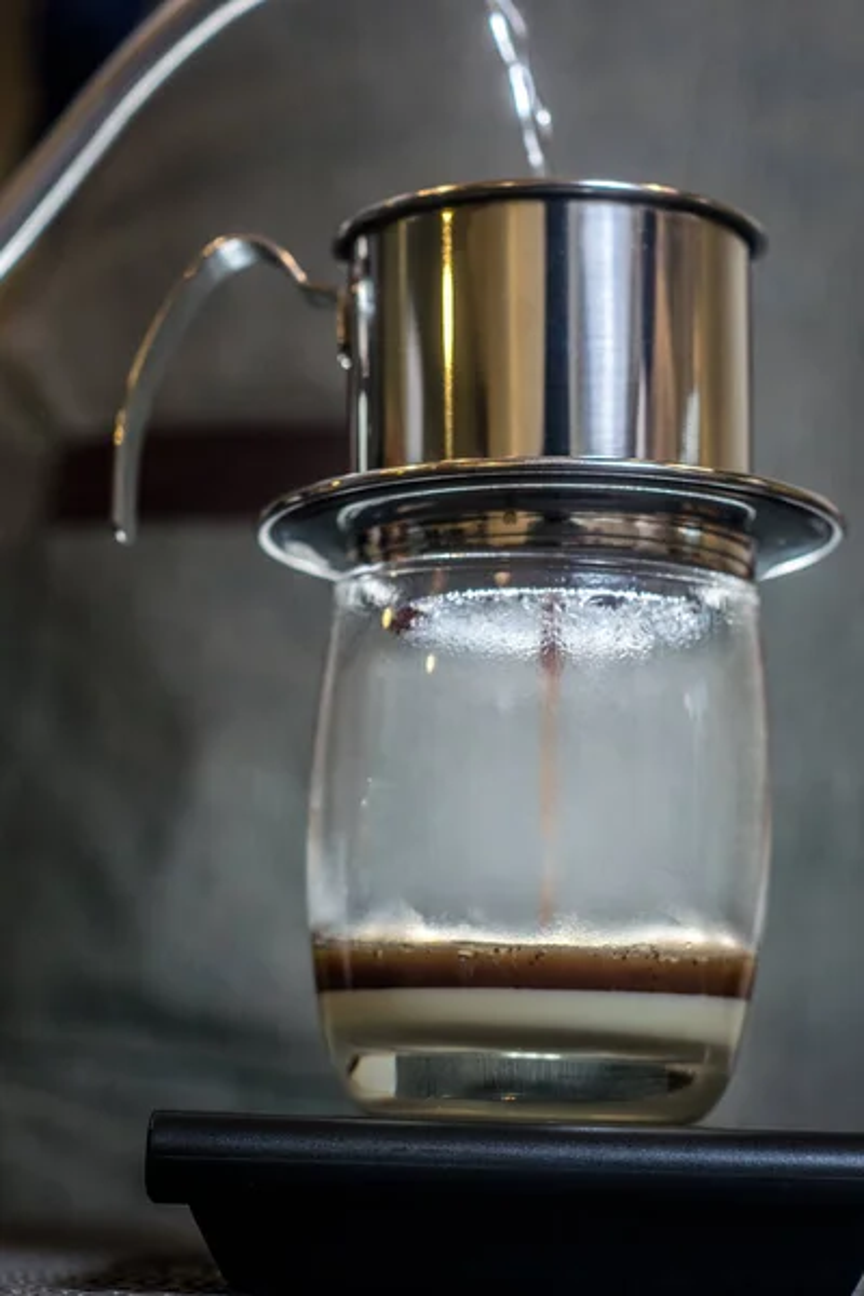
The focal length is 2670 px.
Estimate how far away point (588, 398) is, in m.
0.40
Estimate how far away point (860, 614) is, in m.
0.49
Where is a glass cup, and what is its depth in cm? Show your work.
Position in the image: (538, 834)
Endpoints: (521, 1115), (556, 558)
Apparent size = sqrt((556 - 521)^2 + (1115 - 558)^2) = 558 px
Actual size ≈ 8.6 cm
Depth = focal length * actual size / apparent size = 2670 * 8.6 / 558 = 41.2 cm
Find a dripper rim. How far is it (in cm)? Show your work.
Position in the image: (541, 193)
Endpoints: (342, 223), (752, 219)
Apparent size = sqrt((752 - 342)^2 + (223 - 219)^2) = 410 px
Actual size ≈ 6.3 cm
Depth = focal length * actual size / apparent size = 2670 * 6.3 / 410 = 41.0 cm
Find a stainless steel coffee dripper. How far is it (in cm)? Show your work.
Position in the image: (523, 383)
Endpoints: (135, 363), (744, 396)
Apparent size = sqrt((744 - 135)^2 + (396 - 363)^2) = 610 px
Actual size ≈ 9.4 cm
Depth = focal length * actual size / apparent size = 2670 * 9.4 / 610 = 41.1 cm
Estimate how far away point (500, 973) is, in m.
0.40
